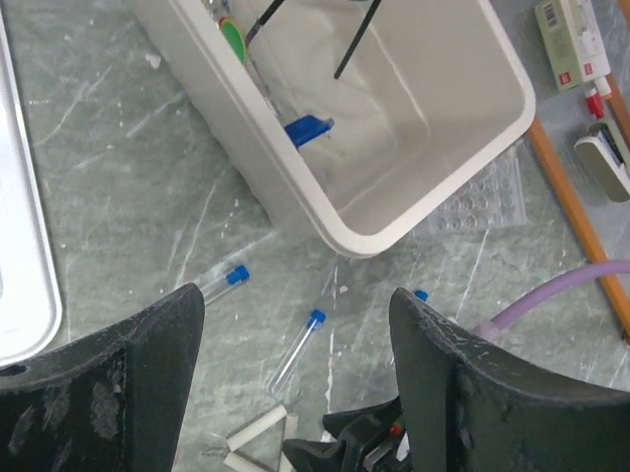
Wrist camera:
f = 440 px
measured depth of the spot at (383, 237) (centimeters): 26.5
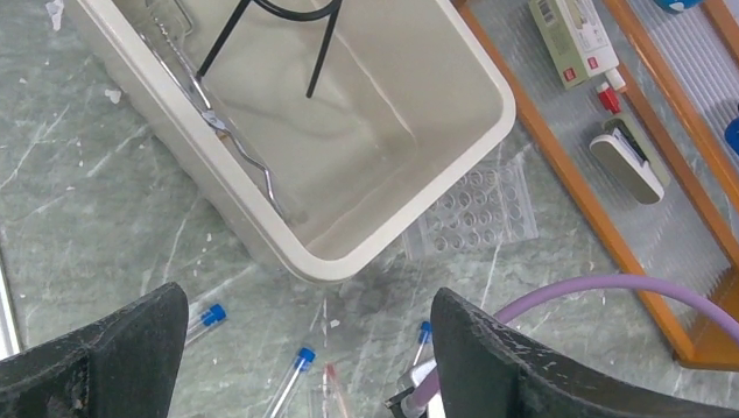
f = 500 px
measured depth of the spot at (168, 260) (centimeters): 38.0
